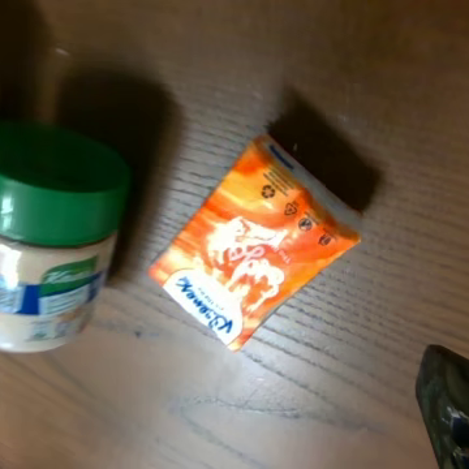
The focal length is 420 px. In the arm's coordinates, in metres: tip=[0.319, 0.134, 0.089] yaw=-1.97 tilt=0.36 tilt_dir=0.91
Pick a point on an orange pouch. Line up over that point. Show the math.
Orange pouch: pixel (266, 235)
Where the gripper would land: (261, 272)
Offset right in the image ≈ 0.000 m
Offset up in the image ≈ 0.014 m
Image right, in the arm's axes = (cos(yaw), sin(yaw)) = (cos(-1.97), sin(-1.97)) = (-0.389, -0.921)
Image up, in the arm's axes = (-sin(yaw), cos(yaw)) = (0.921, -0.389)
Move = offset right * image right + offset up * image up = 0.000 * (-0.389, -0.921) + 0.014 * (0.921, -0.389) = (0.013, -0.005) m
New position = tip + move = (0.319, 0.134) + (0.013, -0.005) = (0.332, 0.129) m
Length of the move = sqrt(0.013^2 + (-0.005)^2) = 0.014 m
Lined up before moving (within 0.02 m)? 0.014 < 0.02, so yes
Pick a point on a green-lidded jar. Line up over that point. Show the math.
Green-lidded jar: pixel (46, 180)
Where the gripper would land: (261, 272)
Offset right in the image ≈ -0.075 m
Offset up in the image ≈ 0.033 m
Image right, in the arm's axes = (cos(yaw), sin(yaw)) = (cos(-1.97), sin(-1.97)) = (-0.389, -0.921)
Image up, in the arm's axes = (-sin(yaw), cos(yaw)) = (0.921, -0.389)
Move = offset right * image right + offset up * image up = -0.075 * (-0.389, -0.921) + 0.033 * (0.921, -0.389) = (0.060, 0.056) m
New position = tip + move = (0.319, 0.134) + (0.060, 0.056) = (0.379, 0.190) m
Length of the move = sqrt(0.060^2 + 0.056^2) = 0.082 m
Lined up before moving (within 0.02 m)? 0.082 >= 0.02, so no
